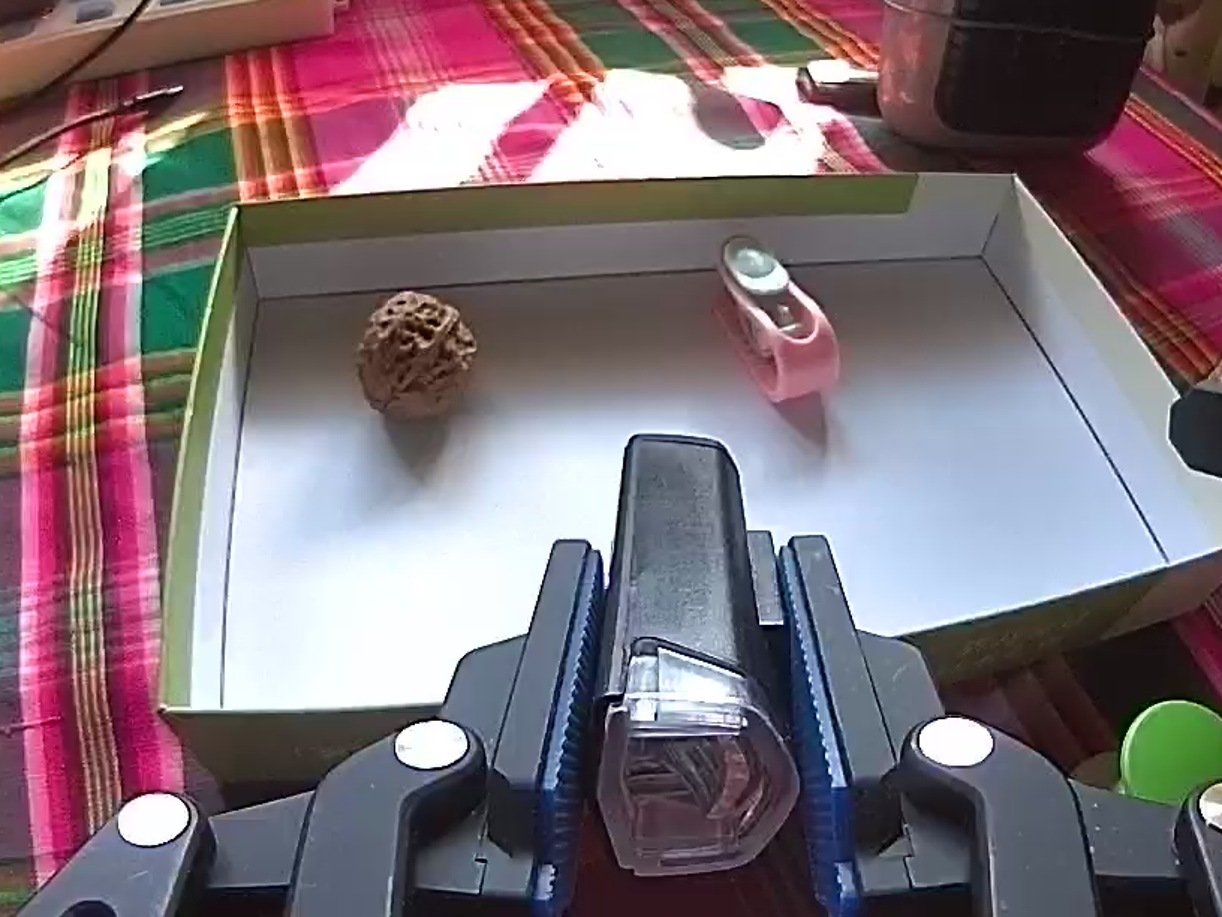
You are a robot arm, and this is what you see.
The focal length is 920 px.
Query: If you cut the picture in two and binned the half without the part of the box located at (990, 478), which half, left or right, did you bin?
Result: left
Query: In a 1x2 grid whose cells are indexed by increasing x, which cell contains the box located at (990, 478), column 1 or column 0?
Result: column 1
